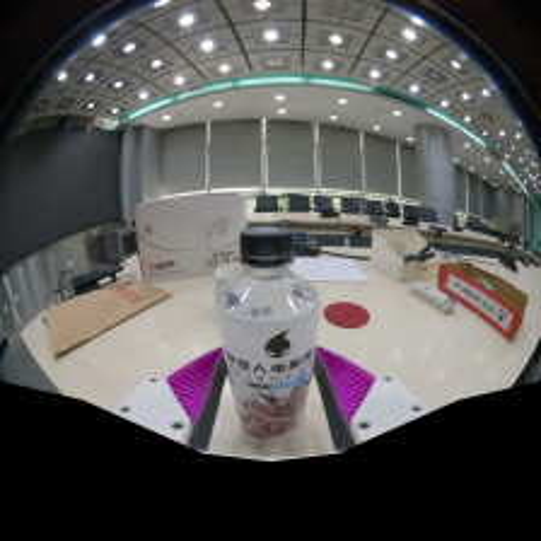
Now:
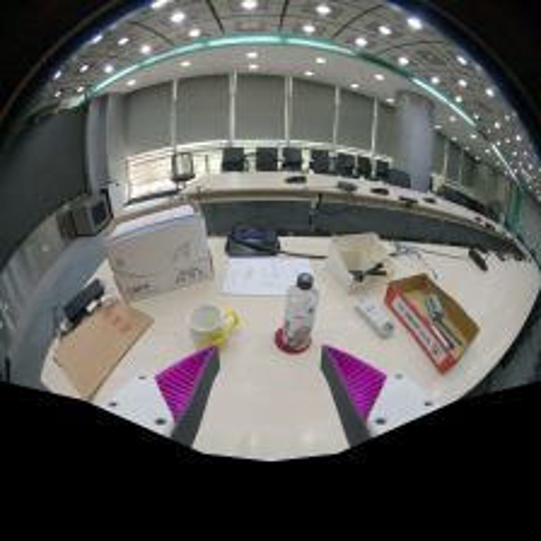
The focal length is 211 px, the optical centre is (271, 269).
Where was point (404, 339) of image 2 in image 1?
[466, 314]
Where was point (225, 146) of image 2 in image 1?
[259, 193]
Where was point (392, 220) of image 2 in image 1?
hidden
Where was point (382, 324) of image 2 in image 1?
[444, 299]
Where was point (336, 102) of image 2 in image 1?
[361, 147]
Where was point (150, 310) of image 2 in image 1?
[171, 288]
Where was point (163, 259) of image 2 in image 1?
[196, 234]
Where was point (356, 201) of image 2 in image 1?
hidden
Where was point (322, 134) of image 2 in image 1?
[350, 181]
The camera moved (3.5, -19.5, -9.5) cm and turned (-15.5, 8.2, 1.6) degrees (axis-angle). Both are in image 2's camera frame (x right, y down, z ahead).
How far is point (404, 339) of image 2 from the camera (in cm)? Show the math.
Match in image 1: (466, 314)
Lens distortion: too large to triangulate
Depth by eye ~ 48.3 cm
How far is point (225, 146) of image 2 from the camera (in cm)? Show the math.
Match in image 1: (259, 193)
Lens distortion: too large to triangulate
Depth by eye ~ 423.1 cm
